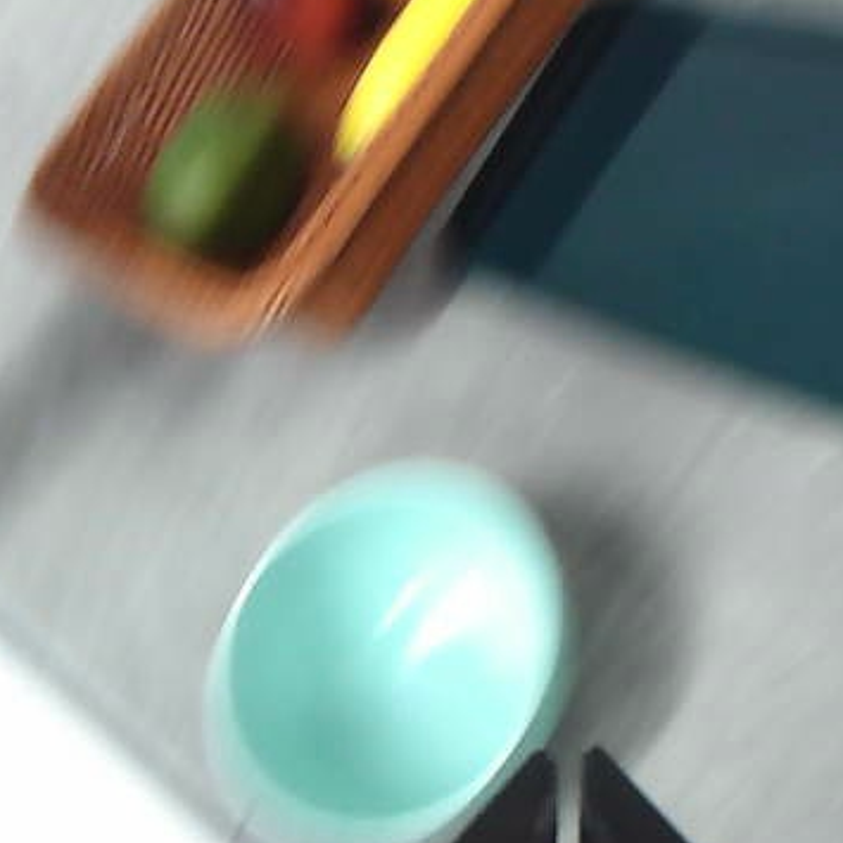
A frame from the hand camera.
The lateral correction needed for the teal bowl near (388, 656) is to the left.
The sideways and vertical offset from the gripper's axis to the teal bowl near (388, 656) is 64 mm left and 111 mm down.
